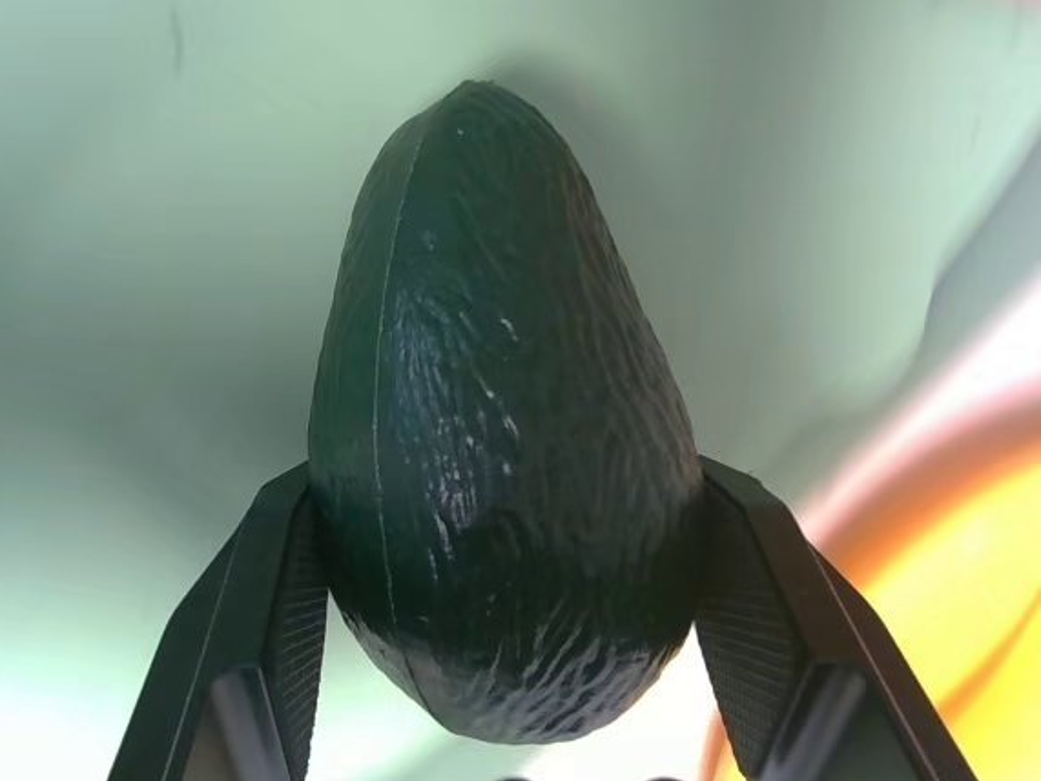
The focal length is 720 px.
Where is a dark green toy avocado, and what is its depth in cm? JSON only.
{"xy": [504, 462], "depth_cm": 9.3}
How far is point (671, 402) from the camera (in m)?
0.103
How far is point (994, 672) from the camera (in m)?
0.194
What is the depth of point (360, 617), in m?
0.108
